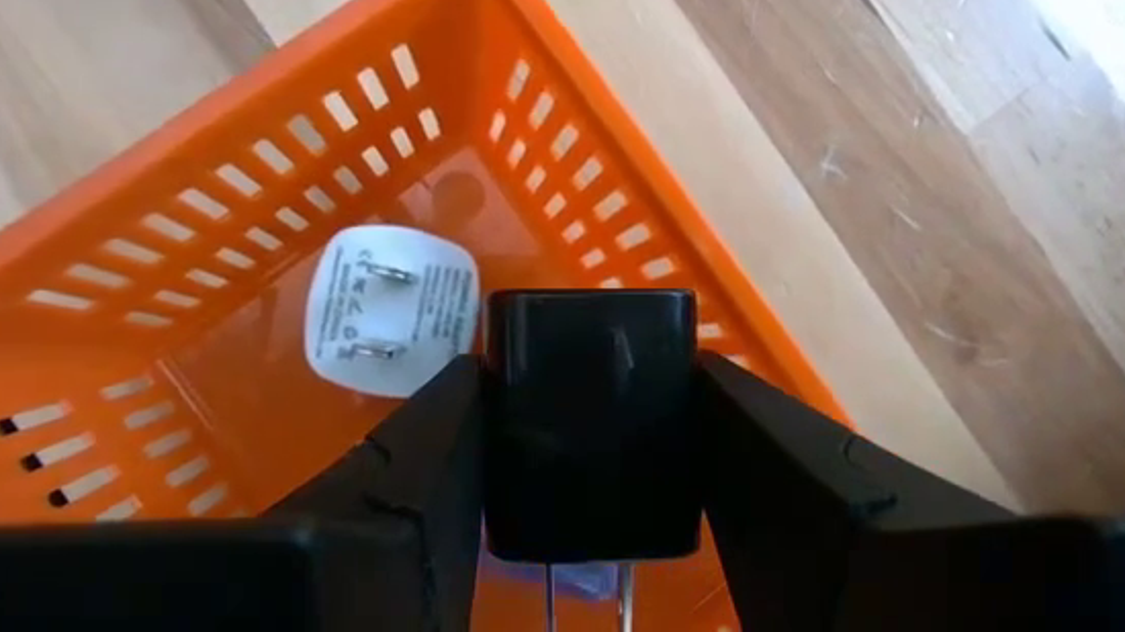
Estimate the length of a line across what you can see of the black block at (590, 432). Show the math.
Actual span ≈ 3.9 cm
Endpoints: (588, 290), (593, 562)
Apparent span = sqrt((593 - 588)^2 + (562 - 290)^2) = 272 px
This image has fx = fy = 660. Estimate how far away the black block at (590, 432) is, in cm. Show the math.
Distance = focal length * actual span / apparent span = 660 * 3.9 / 272 = 9.5 cm
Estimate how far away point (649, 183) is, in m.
0.103
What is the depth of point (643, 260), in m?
0.123
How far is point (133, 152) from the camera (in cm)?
9.8
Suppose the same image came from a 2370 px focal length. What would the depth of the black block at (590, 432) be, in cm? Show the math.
Distance = focal length * actual span / apparent span = 2370 * 3.9 / 272 = 34.0 cm
